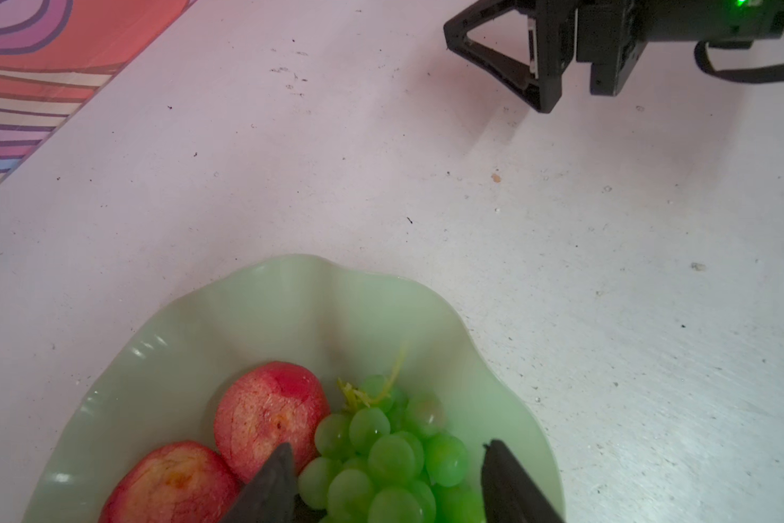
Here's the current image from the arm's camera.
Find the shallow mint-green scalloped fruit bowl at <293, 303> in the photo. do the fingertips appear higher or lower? In the photo, the fingertips appear lower than the shallow mint-green scalloped fruit bowl at <293, 303>.
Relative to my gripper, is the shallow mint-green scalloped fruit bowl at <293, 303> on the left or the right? The side of the gripper that the shallow mint-green scalloped fruit bowl at <293, 303> is on is the left.
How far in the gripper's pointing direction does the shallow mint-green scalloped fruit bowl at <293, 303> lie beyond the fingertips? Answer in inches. Moving straight along its axis, the tool tip reaches the level of the shallow mint-green scalloped fruit bowl at <293, 303> after 4.1 inches.
